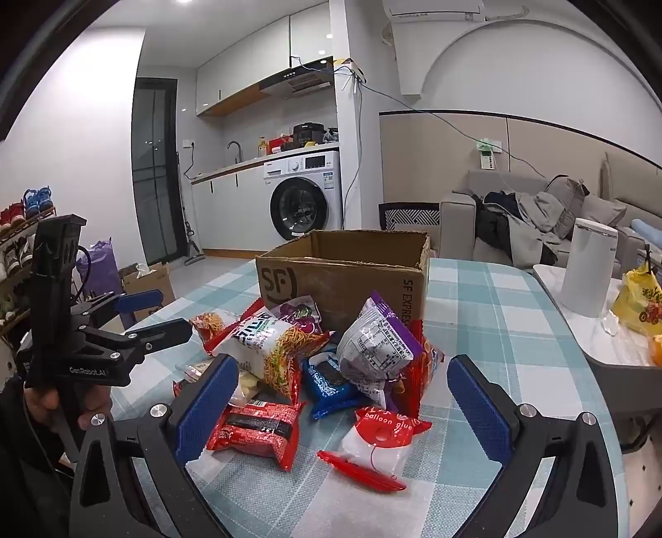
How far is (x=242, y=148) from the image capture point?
7.944 feet

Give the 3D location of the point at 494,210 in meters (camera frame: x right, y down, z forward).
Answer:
(0.870, -0.429, 1.216)

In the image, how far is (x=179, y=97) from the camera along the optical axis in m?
1.754

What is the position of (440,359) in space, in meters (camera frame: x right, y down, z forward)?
(0.095, 0.071, 0.226)

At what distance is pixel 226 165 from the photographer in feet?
8.470

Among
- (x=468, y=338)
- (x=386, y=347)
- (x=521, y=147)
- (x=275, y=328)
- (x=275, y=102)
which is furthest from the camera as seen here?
(x=275, y=102)

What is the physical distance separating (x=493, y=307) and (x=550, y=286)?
44.4cm

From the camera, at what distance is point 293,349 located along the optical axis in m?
0.205

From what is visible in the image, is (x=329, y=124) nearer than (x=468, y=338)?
No

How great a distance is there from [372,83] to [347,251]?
6.832 ft

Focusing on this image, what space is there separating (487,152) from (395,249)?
2246 millimetres

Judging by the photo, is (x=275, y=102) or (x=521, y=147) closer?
(x=521, y=147)

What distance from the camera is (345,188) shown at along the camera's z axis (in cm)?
179.4

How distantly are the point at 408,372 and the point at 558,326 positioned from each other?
268 mm

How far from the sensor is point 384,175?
91.55 inches

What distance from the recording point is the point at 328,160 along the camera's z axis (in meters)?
1.614

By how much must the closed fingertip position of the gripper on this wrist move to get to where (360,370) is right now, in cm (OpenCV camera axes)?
(1.2, 2.4, 4.7)

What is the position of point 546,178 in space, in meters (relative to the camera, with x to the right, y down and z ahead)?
(1.831, -0.966, 1.561)

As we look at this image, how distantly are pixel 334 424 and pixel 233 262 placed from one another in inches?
94.63

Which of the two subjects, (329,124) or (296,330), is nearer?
(296,330)

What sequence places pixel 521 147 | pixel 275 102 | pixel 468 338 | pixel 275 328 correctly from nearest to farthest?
pixel 275 328 → pixel 468 338 → pixel 521 147 → pixel 275 102

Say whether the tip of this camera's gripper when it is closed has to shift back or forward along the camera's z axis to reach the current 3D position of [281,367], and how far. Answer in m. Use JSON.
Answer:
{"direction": "forward", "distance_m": 0.056}

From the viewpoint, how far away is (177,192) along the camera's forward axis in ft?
7.208

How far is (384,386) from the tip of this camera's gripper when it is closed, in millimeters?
65

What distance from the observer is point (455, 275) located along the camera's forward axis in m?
0.448

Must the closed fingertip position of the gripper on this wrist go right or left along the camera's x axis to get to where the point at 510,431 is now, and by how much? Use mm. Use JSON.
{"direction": "right", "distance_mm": 48}

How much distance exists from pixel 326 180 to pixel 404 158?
0.985m
